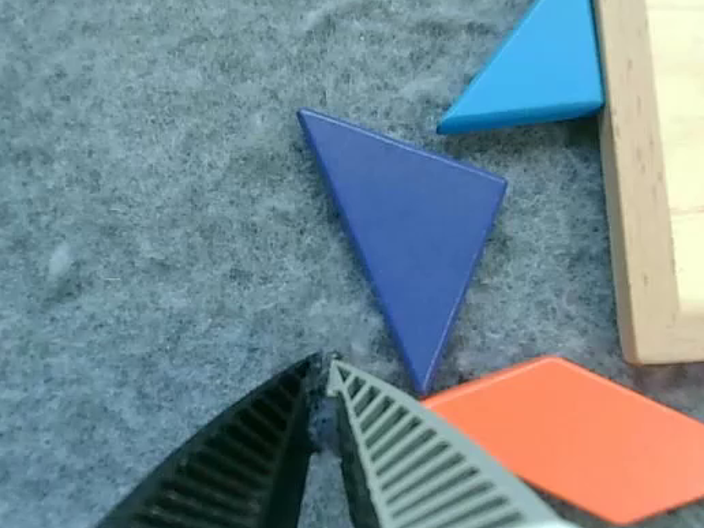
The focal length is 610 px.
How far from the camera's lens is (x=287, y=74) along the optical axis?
142 millimetres

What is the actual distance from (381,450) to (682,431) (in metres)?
0.062

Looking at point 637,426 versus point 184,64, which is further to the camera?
point 184,64

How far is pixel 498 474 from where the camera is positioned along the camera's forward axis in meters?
0.086

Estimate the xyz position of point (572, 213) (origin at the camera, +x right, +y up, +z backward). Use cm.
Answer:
(4.8, 1.1, -13.3)

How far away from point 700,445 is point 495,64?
3.34 inches

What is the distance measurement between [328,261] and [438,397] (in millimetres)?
38

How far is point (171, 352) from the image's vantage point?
139 mm

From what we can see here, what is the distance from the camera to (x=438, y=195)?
0.415 feet

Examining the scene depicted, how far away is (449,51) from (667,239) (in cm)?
6.1

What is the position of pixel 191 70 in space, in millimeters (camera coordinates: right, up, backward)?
(-37, 45, -144)

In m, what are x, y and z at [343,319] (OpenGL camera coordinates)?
(-0.002, -0.012, -0.136)

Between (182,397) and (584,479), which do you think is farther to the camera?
(182,397)

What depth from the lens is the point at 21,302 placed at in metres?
0.143

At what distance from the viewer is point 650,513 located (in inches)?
4.55

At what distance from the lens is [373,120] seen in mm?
139

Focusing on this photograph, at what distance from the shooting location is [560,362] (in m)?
0.121

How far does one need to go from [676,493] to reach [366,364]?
65 millimetres

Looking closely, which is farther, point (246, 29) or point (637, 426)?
point (246, 29)

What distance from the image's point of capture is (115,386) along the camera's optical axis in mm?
139

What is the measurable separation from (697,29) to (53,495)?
0.170 meters
